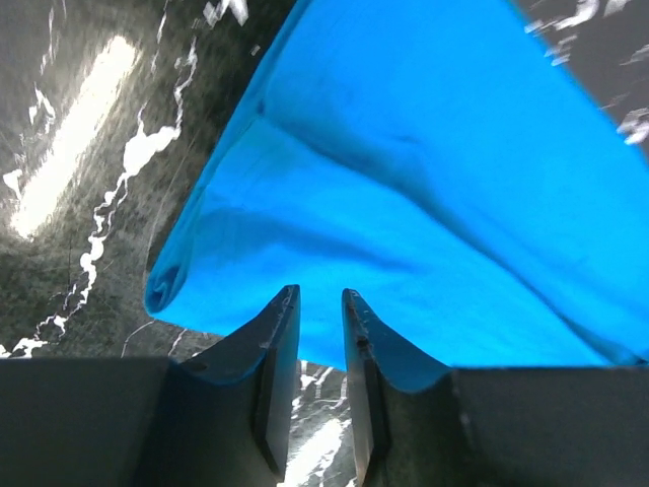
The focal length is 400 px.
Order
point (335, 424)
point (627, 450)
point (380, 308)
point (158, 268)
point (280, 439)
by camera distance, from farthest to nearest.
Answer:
1. point (335, 424)
2. point (380, 308)
3. point (158, 268)
4. point (280, 439)
5. point (627, 450)

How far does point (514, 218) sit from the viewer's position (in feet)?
0.779

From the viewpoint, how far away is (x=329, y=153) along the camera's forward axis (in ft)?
0.612

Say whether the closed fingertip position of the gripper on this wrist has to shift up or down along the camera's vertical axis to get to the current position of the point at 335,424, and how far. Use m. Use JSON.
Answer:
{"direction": "down", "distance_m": 0.110}

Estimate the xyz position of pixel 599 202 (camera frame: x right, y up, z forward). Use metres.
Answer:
(0.176, 0.029, 0.251)

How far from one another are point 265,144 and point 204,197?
36 mm

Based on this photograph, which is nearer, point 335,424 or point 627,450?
point 627,450

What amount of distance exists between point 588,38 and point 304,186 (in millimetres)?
165

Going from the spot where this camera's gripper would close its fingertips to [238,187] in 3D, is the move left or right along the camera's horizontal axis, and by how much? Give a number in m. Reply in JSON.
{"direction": "left", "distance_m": 0.038}

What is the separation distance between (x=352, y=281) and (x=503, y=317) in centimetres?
12.5

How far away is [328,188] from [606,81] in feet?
0.551

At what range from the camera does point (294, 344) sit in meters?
0.131

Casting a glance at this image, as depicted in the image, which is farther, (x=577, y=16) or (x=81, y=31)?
(x=577, y=16)

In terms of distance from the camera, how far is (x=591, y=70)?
20.9 cm

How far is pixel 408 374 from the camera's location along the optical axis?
7.3cm

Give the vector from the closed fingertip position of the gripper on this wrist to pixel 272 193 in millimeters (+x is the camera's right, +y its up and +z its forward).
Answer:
(-23, 45, 37)

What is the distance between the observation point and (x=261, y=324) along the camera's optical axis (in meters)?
0.105

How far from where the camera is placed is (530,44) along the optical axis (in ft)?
0.621

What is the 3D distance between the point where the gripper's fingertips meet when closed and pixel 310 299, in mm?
71

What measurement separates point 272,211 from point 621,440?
0.170 meters

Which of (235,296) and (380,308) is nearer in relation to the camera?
(235,296)

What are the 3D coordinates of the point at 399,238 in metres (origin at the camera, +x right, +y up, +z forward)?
(0.040, 0.005, 0.219)

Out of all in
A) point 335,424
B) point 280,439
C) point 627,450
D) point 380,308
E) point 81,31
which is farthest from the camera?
point 335,424

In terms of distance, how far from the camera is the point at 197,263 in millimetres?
185

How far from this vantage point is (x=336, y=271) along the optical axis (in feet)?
0.702

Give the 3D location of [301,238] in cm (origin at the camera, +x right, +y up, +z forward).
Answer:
(-1.2, 0.4, 19.9)

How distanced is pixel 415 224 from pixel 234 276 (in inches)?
3.96
